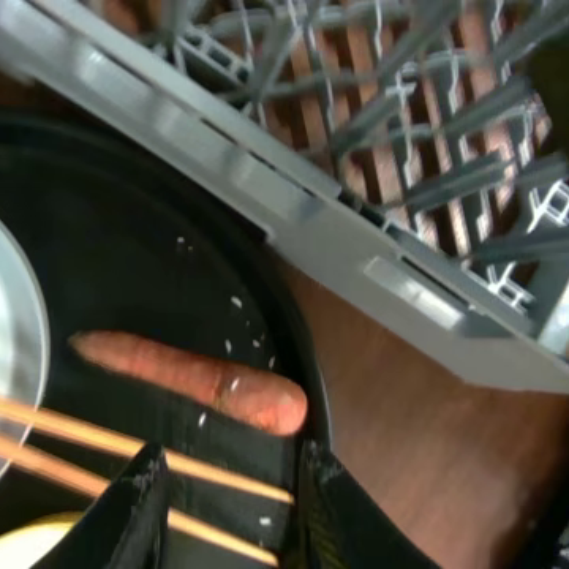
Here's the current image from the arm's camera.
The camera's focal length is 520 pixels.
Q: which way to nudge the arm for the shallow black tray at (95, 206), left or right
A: left
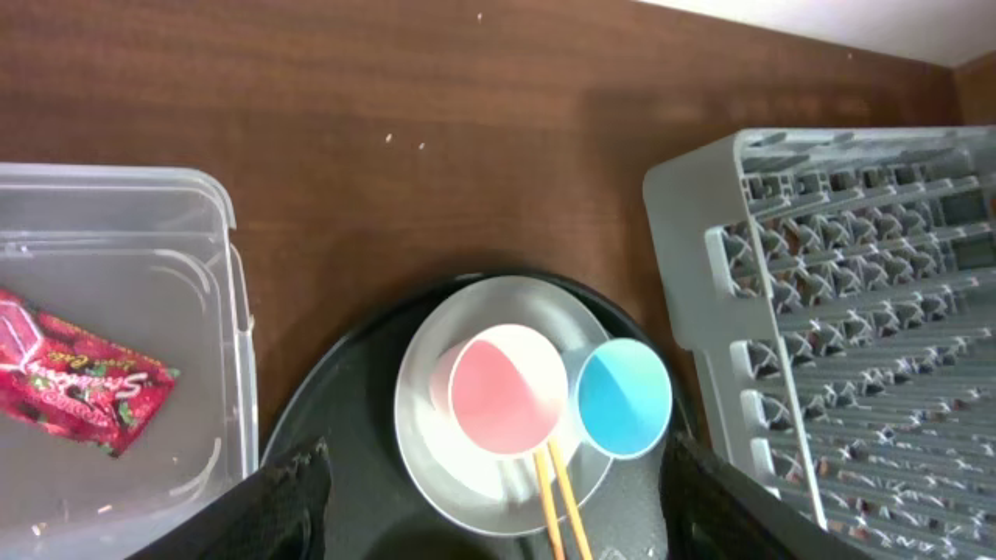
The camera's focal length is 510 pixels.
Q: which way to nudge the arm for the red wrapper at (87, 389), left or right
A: left
